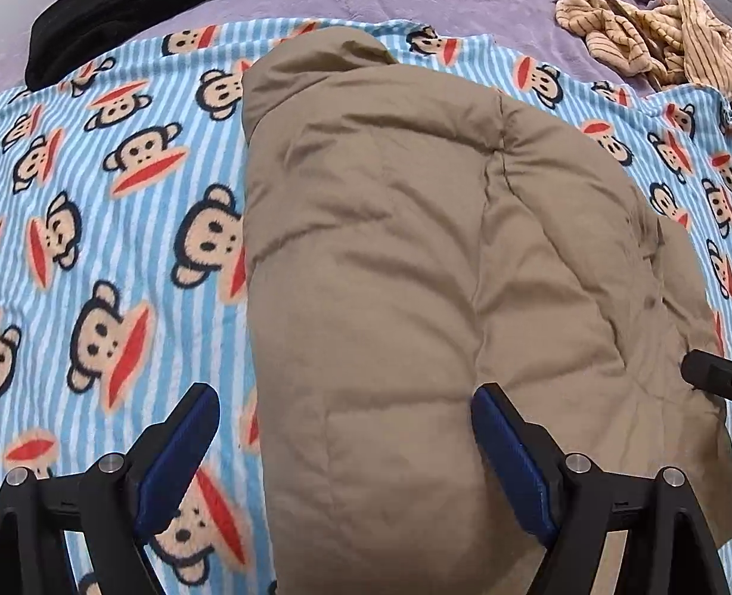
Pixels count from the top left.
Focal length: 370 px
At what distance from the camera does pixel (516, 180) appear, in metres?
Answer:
0.138
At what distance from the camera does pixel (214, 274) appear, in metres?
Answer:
0.231
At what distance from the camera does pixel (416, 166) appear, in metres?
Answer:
0.136
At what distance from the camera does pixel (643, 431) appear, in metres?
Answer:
0.106
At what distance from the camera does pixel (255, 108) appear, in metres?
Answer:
0.186
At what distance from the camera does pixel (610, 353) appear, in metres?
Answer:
0.116
